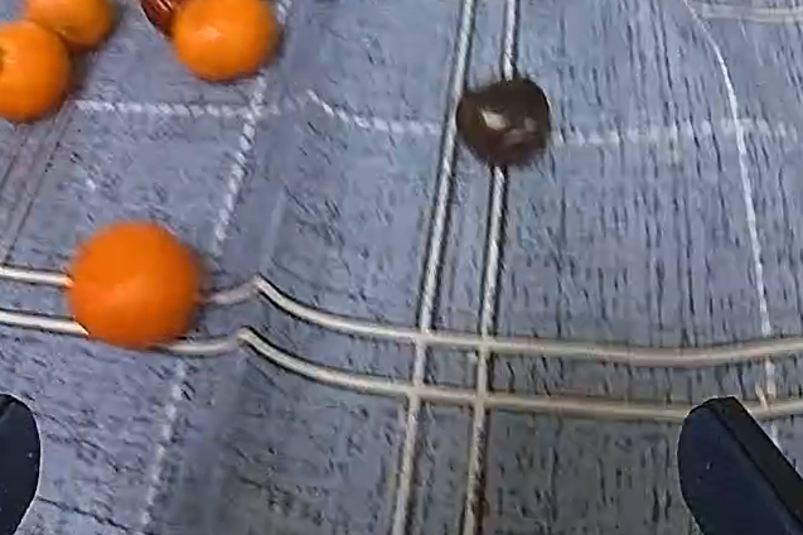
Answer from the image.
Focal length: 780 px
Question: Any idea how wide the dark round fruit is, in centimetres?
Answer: 2.7

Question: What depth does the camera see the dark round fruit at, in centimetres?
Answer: 21.4

